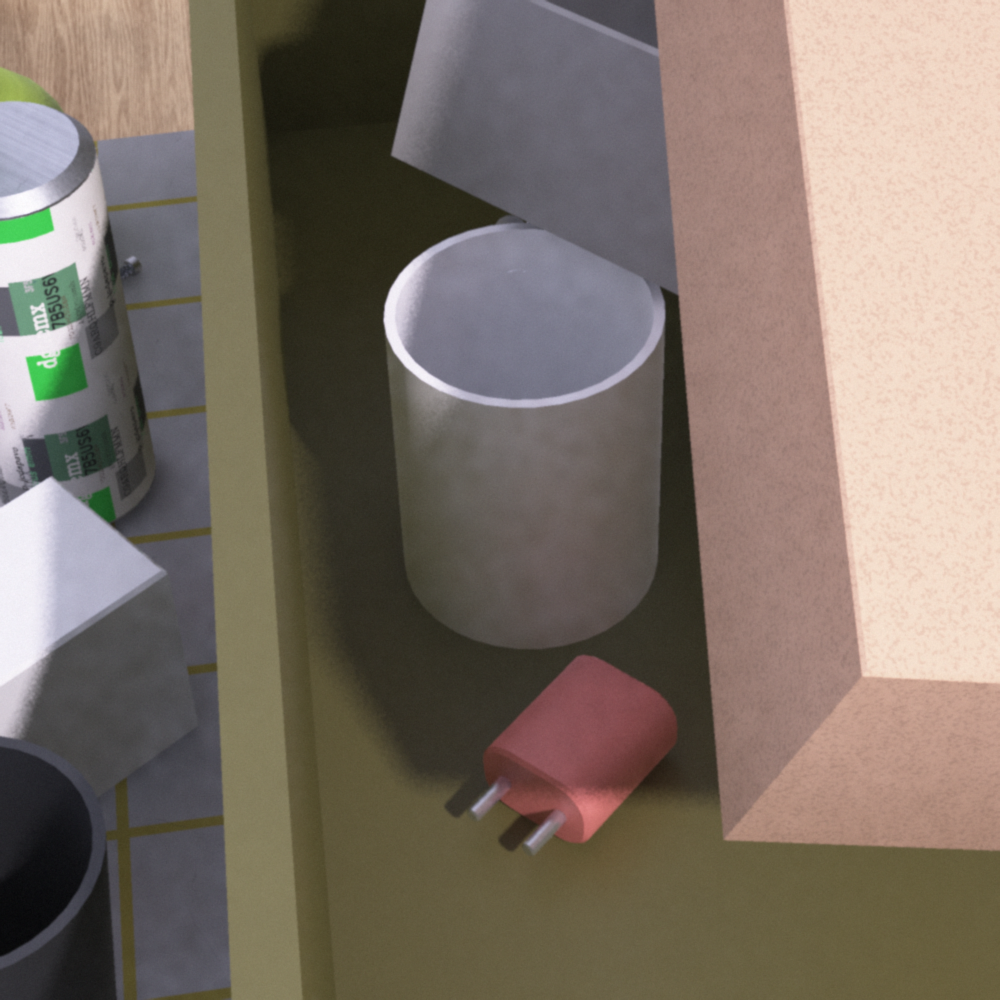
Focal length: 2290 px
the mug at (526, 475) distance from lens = 62.9 centimeters
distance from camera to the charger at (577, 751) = 62.2 centimeters
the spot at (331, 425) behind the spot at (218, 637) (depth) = 28.5 centimeters
